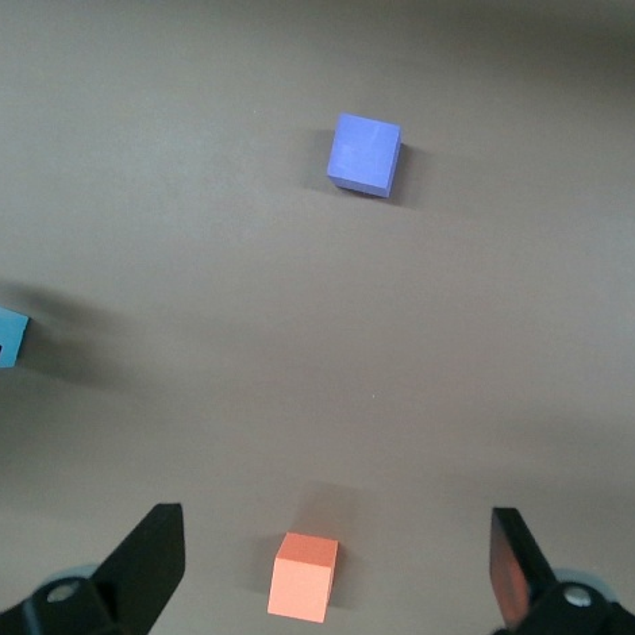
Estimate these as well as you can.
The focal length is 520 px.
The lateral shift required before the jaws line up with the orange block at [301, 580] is 64 mm left.
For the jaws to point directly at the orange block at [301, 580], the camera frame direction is down.
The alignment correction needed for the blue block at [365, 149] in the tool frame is 4 mm right and 187 mm up.
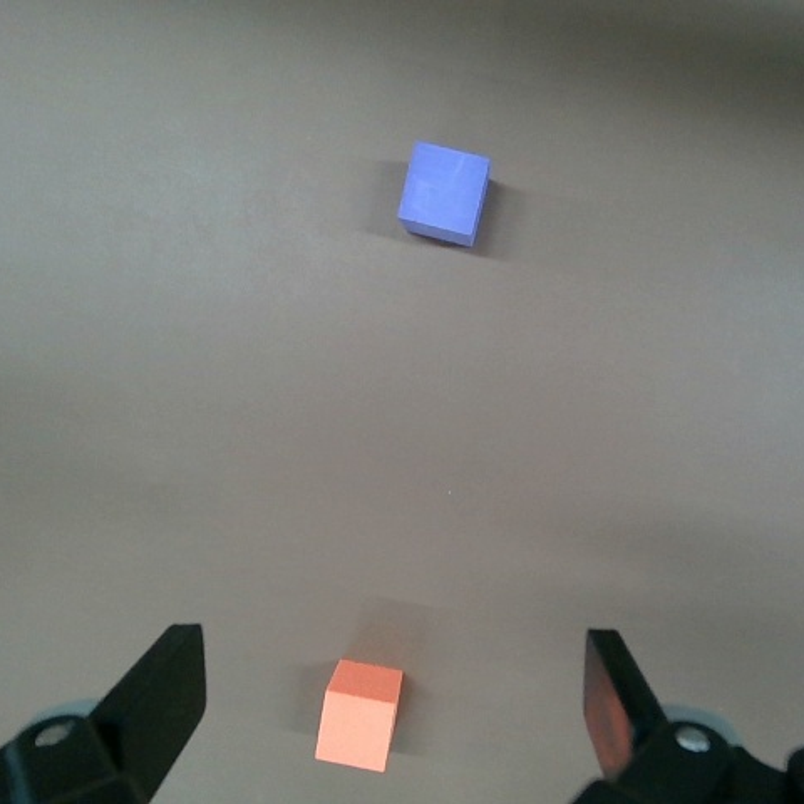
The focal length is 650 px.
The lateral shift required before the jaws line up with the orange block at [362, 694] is 55 mm left.
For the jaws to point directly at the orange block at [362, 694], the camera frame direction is down.
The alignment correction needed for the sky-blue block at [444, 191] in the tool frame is 15 mm right and 183 mm up.
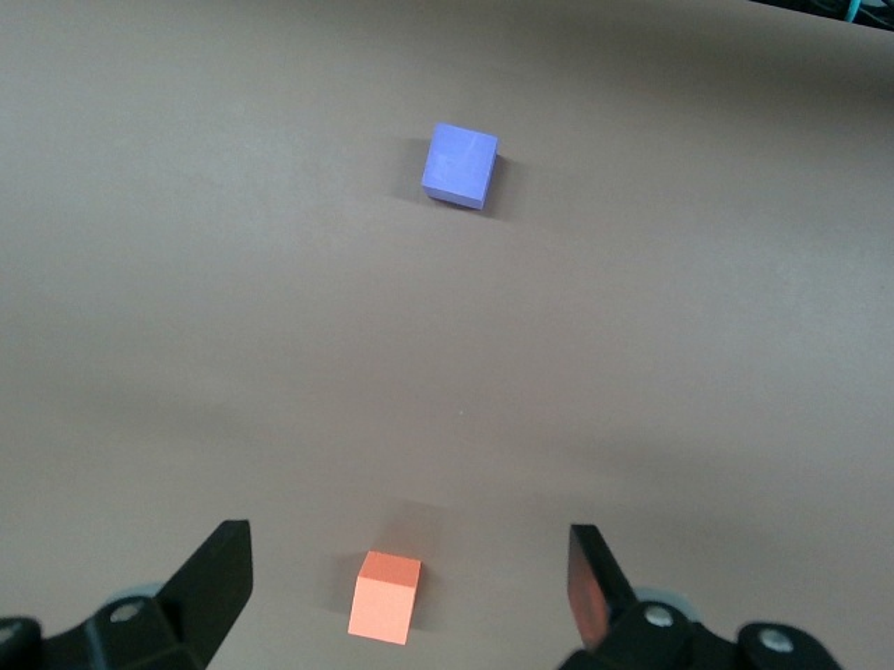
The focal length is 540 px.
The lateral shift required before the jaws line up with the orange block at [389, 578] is 49 mm left.
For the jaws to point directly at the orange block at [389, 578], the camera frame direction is down.
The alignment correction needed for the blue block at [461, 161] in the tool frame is 24 mm right and 182 mm up.
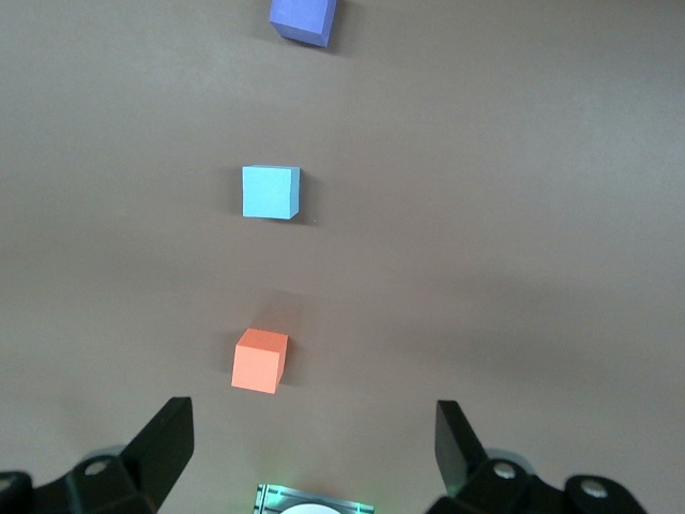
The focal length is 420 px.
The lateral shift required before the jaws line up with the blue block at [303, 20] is 32 mm left.
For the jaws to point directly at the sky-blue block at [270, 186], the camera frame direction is up.
